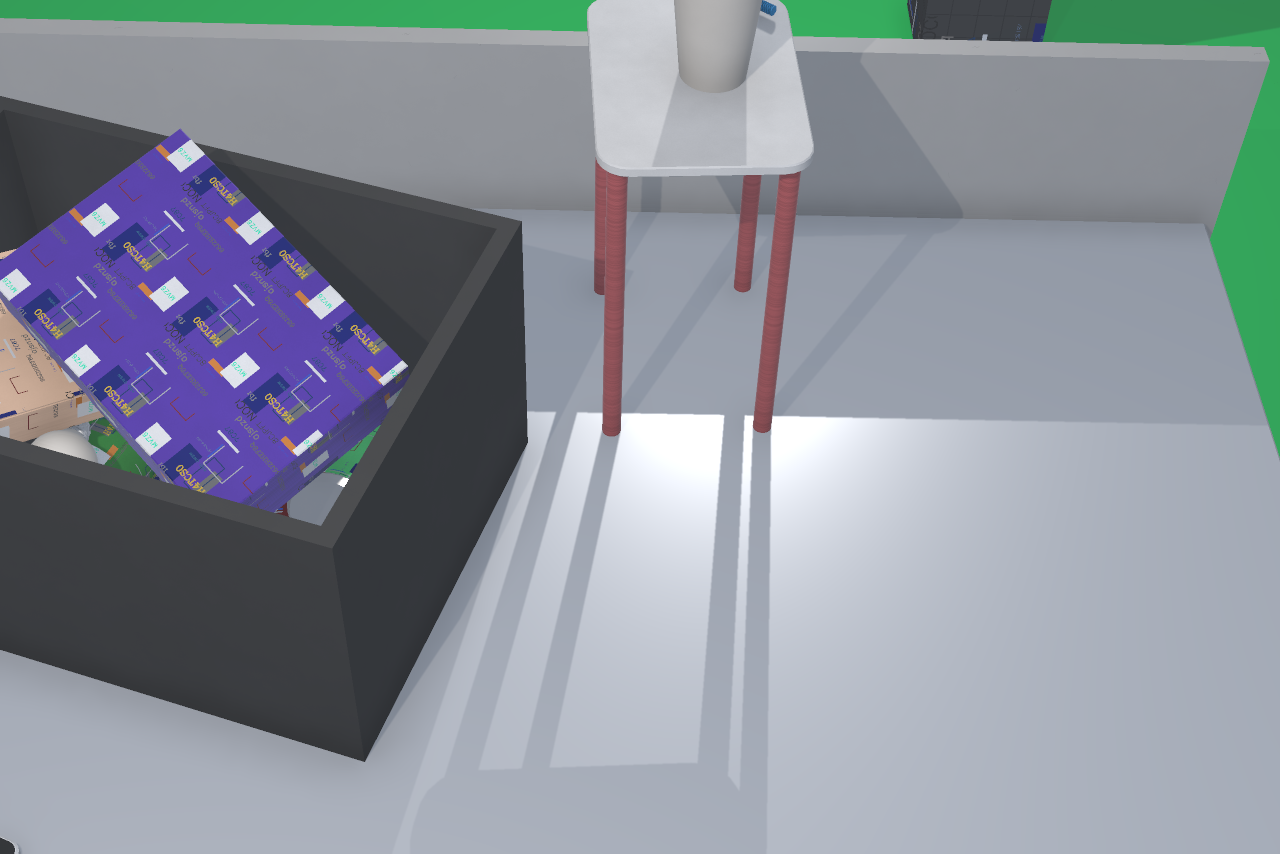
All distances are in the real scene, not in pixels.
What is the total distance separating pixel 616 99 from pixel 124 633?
0.479 meters

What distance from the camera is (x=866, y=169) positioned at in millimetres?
1543

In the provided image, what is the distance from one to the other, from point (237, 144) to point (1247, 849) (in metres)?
0.954

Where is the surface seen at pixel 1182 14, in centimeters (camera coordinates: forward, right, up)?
(298.7, 88.9, 67.6)

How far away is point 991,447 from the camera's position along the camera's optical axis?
139.4 centimetres

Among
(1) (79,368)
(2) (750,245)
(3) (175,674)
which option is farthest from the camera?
(2) (750,245)

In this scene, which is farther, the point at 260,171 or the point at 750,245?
the point at 750,245

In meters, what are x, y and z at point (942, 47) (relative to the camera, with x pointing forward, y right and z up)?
(1.464, 0.243, 0.305)

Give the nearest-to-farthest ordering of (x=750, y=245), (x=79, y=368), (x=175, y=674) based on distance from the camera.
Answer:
(x=79, y=368), (x=175, y=674), (x=750, y=245)

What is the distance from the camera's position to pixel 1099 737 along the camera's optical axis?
47.92 inches

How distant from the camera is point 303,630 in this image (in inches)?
43.28

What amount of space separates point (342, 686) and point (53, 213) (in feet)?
1.521

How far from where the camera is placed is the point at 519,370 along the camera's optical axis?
1.311 metres

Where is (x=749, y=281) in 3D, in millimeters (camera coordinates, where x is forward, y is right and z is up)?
(1500, 90, 120)

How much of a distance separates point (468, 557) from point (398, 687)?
0.407 ft

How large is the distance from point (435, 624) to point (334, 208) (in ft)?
0.970

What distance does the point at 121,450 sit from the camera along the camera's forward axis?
1229mm

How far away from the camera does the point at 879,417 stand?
4.635 feet

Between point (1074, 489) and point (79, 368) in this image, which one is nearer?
point (79, 368)

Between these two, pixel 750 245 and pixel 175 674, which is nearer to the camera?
pixel 175 674

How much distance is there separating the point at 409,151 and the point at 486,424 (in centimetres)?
36.1

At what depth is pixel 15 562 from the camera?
115.3cm

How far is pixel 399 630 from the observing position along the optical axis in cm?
119.0
